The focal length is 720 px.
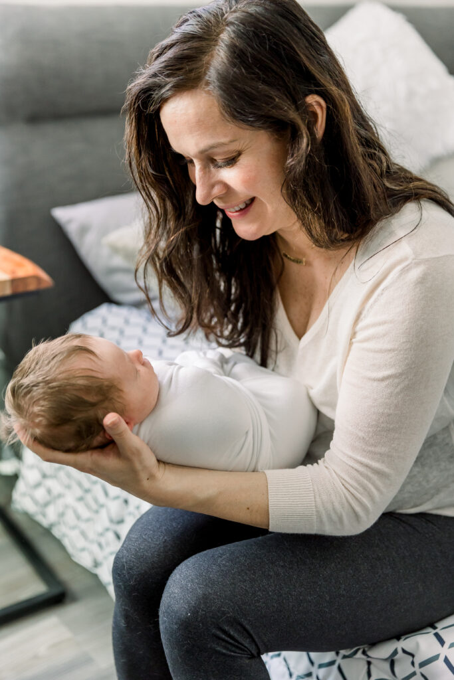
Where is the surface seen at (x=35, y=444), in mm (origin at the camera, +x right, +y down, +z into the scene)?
(-258, 141, 973)

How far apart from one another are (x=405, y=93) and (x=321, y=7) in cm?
49

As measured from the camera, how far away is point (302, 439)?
1120 millimetres

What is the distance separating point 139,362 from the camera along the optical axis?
1.07 m

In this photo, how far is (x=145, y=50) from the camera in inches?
79.8

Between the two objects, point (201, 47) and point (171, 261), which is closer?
point (201, 47)

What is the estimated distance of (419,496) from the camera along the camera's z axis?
1.08m

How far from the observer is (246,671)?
945 millimetres

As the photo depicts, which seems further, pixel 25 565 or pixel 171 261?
pixel 25 565

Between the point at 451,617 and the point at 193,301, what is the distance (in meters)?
0.65

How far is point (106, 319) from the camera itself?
184 cm

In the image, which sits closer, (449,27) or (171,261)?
(171,261)

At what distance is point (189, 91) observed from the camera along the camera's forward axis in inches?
38.3

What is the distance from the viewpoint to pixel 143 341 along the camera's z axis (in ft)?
5.64

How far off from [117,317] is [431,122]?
1.04 metres

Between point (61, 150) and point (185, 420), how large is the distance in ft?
3.89

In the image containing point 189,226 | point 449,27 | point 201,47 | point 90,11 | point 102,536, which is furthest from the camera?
point 449,27

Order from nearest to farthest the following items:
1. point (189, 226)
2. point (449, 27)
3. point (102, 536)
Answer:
1. point (189, 226)
2. point (102, 536)
3. point (449, 27)

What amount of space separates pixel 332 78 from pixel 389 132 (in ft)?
1.26

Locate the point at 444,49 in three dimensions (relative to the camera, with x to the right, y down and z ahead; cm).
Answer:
(75, -101, 250)

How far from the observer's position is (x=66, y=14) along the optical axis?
1.89m

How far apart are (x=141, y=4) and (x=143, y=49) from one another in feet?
0.46

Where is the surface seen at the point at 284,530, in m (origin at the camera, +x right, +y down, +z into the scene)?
(0.08, 0.26, 0.99)
